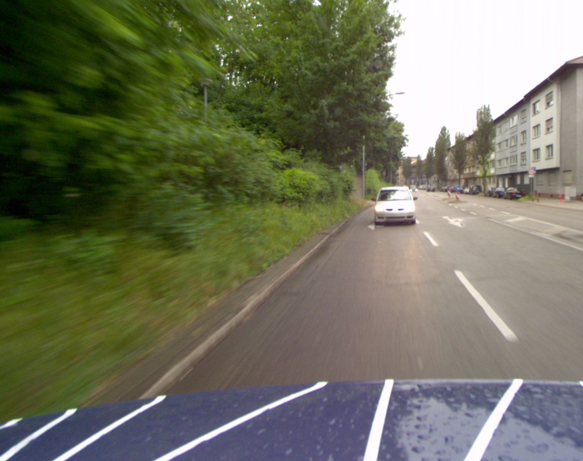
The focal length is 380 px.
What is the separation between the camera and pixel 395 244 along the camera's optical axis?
11.0 metres

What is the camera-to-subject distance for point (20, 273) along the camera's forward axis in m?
4.56

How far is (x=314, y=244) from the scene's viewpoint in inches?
423

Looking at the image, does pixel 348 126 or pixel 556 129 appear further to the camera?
pixel 556 129

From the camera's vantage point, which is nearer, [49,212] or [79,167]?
[79,167]

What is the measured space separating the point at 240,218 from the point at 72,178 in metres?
4.16

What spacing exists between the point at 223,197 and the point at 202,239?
261cm

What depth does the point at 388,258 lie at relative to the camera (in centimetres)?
902

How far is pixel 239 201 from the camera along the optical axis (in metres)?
9.43

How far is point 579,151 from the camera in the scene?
29834mm

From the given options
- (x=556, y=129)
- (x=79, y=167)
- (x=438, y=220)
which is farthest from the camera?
(x=556, y=129)

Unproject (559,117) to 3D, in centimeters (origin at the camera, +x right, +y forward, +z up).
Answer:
(2782, 3331, 1160)

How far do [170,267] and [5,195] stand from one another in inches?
78.9

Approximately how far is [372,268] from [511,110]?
54.2 m

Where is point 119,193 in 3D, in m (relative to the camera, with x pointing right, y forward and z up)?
(-2.02, 5.45, 0.49)

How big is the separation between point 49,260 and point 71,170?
3.29ft

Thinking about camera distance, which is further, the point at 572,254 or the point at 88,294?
the point at 572,254

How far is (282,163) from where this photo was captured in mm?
15954

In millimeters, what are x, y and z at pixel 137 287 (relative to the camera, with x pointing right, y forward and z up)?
(-1659, 5109, -626)

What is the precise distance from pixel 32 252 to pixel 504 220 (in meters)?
16.4

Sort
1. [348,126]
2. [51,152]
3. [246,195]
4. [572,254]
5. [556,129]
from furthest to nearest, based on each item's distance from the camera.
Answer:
[556,129] → [348,126] → [246,195] → [572,254] → [51,152]

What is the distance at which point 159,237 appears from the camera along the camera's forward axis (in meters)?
5.87

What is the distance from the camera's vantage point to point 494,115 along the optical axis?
176ft
